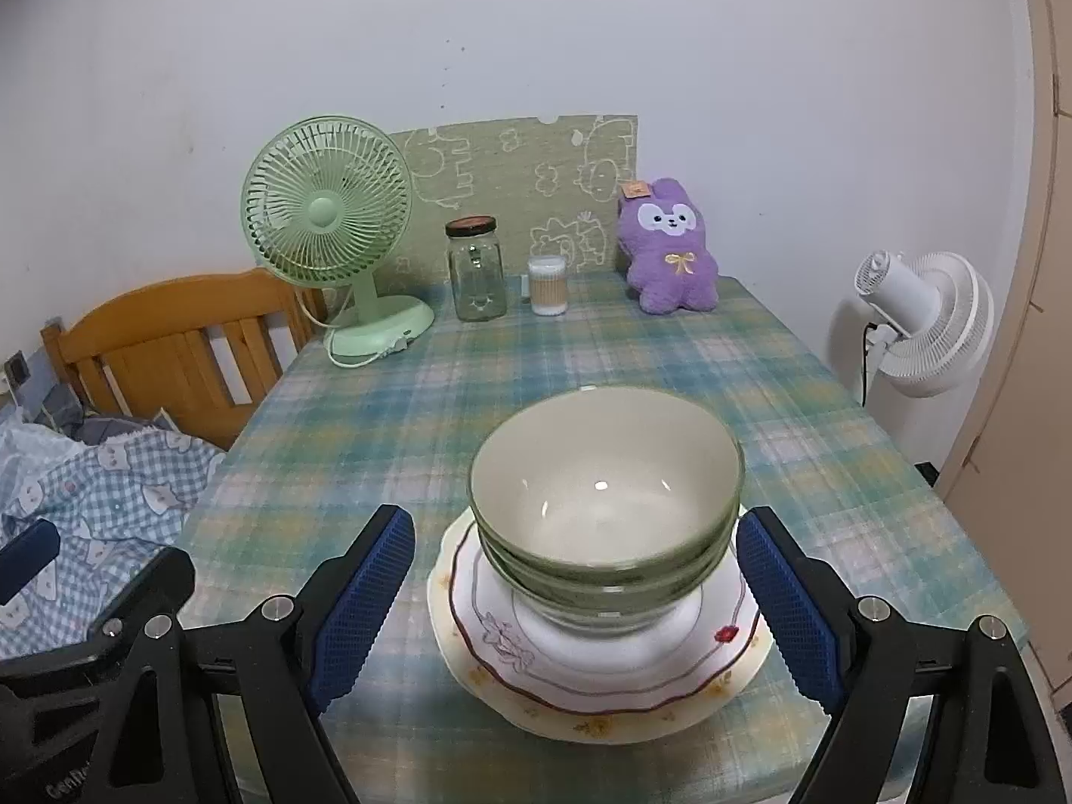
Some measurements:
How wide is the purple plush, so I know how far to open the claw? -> 0.126 m
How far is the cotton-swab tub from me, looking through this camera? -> 0.636 m
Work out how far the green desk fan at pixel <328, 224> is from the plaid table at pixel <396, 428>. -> 0.246 m
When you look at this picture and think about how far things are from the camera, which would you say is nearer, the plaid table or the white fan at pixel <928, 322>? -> the plaid table
